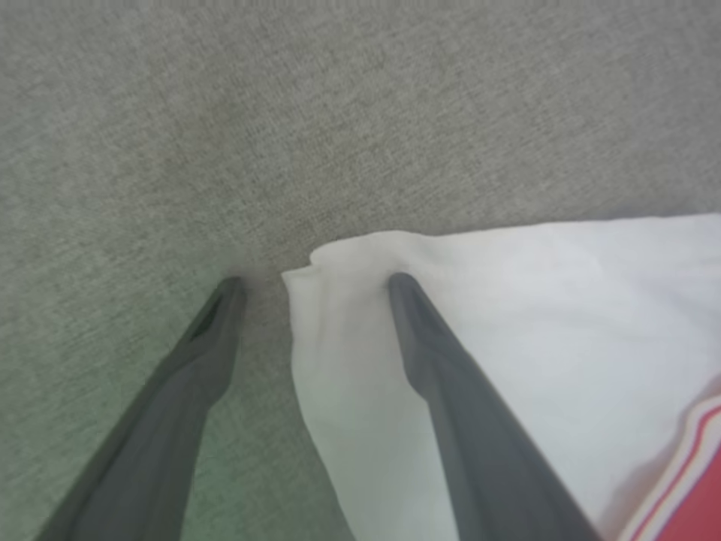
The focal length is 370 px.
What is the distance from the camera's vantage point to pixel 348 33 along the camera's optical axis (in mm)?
91

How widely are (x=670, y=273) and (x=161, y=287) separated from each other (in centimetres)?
14.0

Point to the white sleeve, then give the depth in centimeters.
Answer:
(532,301), 10.4 centimeters

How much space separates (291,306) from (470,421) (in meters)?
0.05

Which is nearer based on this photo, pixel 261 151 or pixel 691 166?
pixel 261 151

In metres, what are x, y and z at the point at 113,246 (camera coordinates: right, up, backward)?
(-0.060, 0.006, -0.085)

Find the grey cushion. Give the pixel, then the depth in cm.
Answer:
(81, 150), 8.3 cm

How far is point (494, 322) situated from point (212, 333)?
2.88 inches

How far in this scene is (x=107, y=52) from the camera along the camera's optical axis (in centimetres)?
8.3

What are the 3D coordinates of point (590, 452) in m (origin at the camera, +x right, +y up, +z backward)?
(0.067, -0.053, -0.112)

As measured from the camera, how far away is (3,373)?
0.08m

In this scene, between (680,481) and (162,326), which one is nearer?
(162,326)

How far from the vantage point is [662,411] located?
0.375 ft

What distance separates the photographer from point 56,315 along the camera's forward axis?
8.4cm

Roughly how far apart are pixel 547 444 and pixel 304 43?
0.13 metres

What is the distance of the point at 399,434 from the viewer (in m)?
0.10

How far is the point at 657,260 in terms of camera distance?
4.25 inches

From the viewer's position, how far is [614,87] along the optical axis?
10.4cm
